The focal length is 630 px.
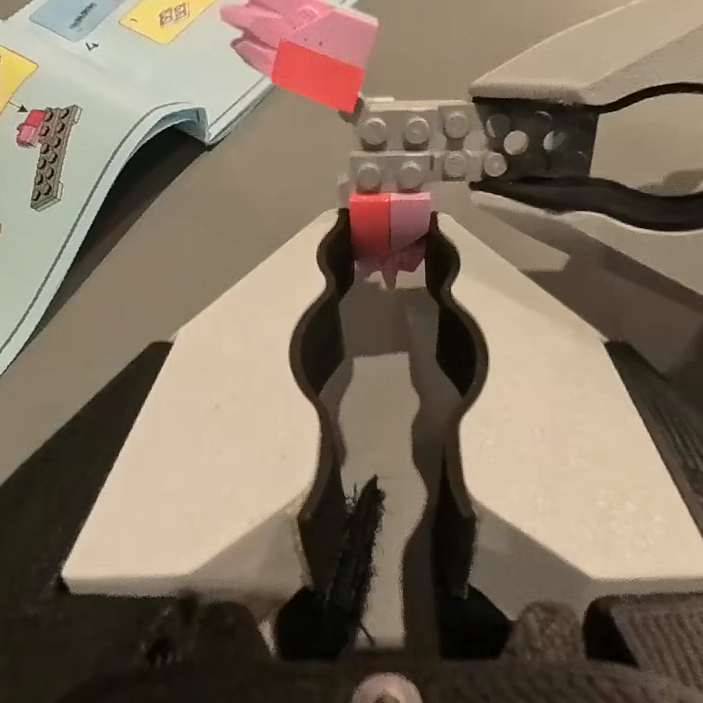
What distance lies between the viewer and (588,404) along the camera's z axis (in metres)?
0.084

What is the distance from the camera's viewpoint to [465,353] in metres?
0.103

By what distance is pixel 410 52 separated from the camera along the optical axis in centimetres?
22.0

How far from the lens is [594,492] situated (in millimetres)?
73

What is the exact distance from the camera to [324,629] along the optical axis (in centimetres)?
15.4

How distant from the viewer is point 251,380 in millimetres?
90
